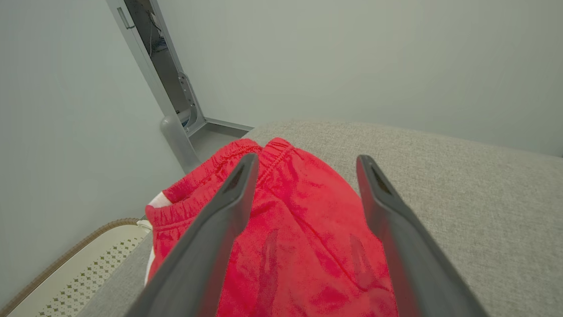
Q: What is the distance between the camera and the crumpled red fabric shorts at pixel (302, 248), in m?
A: About 0.118 metres
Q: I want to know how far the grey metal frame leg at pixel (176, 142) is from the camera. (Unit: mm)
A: About 584 millimetres
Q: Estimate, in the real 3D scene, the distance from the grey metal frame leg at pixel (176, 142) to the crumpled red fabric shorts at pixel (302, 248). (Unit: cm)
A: About 53.6 centimetres
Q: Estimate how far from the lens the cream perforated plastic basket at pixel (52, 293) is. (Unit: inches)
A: About 17.1 inches
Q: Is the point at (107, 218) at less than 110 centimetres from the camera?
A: Yes
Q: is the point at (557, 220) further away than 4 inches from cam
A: Yes
